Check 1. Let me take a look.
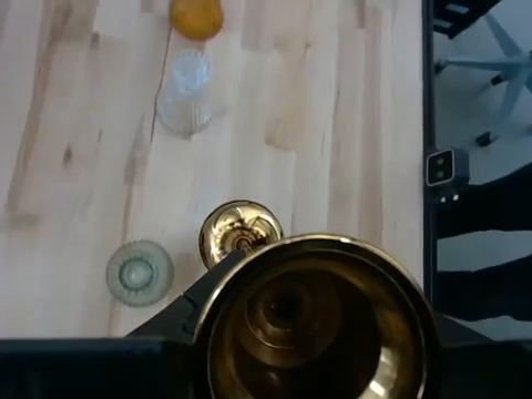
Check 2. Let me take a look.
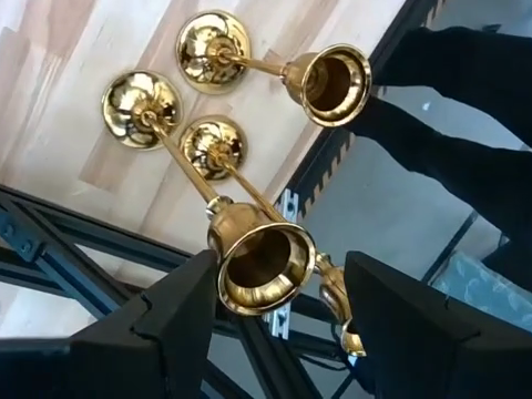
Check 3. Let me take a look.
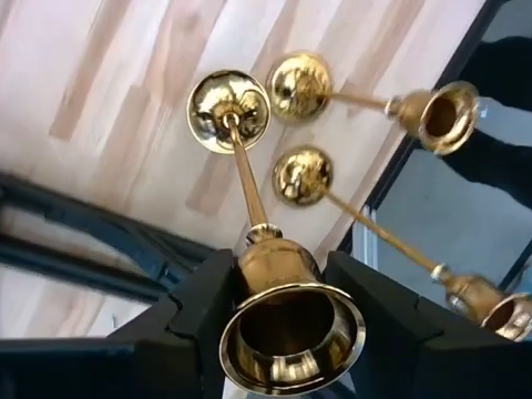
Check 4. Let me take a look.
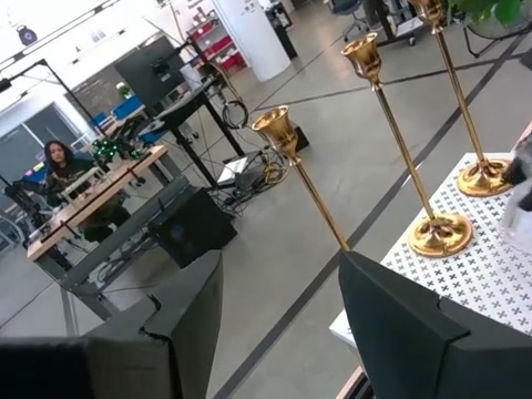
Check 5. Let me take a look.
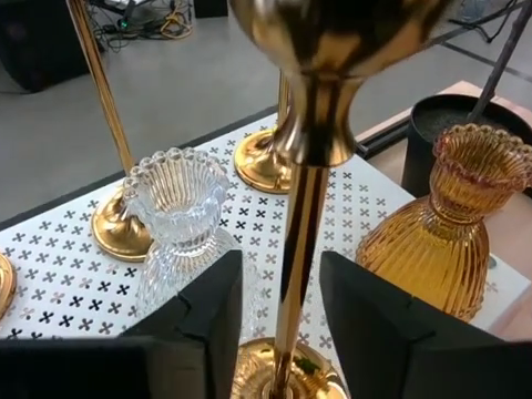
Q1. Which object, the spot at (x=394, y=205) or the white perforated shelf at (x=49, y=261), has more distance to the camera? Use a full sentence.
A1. Between the spot at (x=394, y=205) and the white perforated shelf at (x=49, y=261), the object deeper in the scene is the spot at (x=394, y=205).

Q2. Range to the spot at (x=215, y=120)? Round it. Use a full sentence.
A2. Measured from the camera, the spot at (x=215, y=120) is 2.0 metres away.

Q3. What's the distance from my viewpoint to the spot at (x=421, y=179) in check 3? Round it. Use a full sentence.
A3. The spot at (x=421, y=179) in check 3 is at a depth of 1.6 metres.

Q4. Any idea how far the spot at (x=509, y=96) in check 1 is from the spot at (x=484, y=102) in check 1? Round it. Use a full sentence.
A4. The Euclidean distance from the spot at (x=509, y=96) in check 1 to the spot at (x=484, y=102) in check 1 measures 0.1 metres.

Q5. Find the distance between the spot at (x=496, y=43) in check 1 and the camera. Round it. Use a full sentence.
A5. In camera coordinates, the spot at (x=496, y=43) in check 1 has a depth of 1.8 metres.

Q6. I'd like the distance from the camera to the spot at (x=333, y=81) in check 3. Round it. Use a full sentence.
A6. Along the camera's viewing axis, the spot at (x=333, y=81) in check 3 is 0.4 metres out.

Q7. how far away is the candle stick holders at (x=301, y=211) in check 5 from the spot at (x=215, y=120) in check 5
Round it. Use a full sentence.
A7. The distance of the spot at (x=215, y=120) in check 5 from the candle stick holders at (x=301, y=211) in check 5 is about 2.0 metres.

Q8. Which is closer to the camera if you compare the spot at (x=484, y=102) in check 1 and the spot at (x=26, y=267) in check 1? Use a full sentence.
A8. Looking at the spot at (x=484, y=102) in check 1 and the spot at (x=26, y=267) in check 1, what sits nearer the lens is the spot at (x=26, y=267) in check 1.

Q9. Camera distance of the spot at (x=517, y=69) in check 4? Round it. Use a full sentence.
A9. Along the camera's viewing axis, the spot at (x=517, y=69) in check 4 is 2.6 metres out.

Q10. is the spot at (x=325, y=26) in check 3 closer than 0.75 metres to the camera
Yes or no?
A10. yes

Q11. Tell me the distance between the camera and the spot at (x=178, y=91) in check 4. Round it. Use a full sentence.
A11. The z-distance from the camera to the spot at (x=178, y=91) in check 4 is 3.3 metres.

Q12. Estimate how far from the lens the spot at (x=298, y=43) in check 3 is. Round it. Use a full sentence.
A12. Along the camera's viewing axis, the spot at (x=298, y=43) in check 3 is 0.3 metres out.

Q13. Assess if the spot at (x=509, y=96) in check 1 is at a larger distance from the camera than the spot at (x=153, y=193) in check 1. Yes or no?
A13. yes

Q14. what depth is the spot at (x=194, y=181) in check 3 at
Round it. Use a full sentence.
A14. The depth of the spot at (x=194, y=181) in check 3 is 0.3 metres.

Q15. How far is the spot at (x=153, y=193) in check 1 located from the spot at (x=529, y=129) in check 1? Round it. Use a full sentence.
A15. Measured point to point, the spot at (x=153, y=193) in check 1 and the spot at (x=529, y=129) in check 1 are 2.0 metres apart.

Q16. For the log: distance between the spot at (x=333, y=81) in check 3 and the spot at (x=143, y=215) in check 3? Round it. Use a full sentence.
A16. The direct distance between the spot at (x=333, y=81) in check 3 and the spot at (x=143, y=215) in check 3 works out to 0.2 metres.

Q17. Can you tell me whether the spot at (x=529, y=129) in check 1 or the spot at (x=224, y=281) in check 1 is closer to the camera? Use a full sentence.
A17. Of the spot at (x=529, y=129) in check 1 and the spot at (x=224, y=281) in check 1, nearest the camera position is the spot at (x=224, y=281) in check 1.

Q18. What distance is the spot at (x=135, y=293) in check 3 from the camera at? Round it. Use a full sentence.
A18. Along the camera's viewing axis, the spot at (x=135, y=293) in check 3 is 0.3 metres out.

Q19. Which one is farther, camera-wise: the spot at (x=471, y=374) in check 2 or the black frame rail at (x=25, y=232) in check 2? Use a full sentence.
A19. Comparing the spot at (x=471, y=374) in check 2 with the black frame rail at (x=25, y=232) in check 2, the object at greater depth is the black frame rail at (x=25, y=232) in check 2.

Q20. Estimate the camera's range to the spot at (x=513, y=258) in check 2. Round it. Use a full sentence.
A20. The spot at (x=513, y=258) in check 2 appears at a camera distance of 2.1 metres.

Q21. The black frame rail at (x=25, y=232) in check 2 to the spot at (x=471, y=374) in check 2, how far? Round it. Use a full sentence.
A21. The distance from the black frame rail at (x=25, y=232) in check 2 to the spot at (x=471, y=374) in check 2 is 0.3 metres.

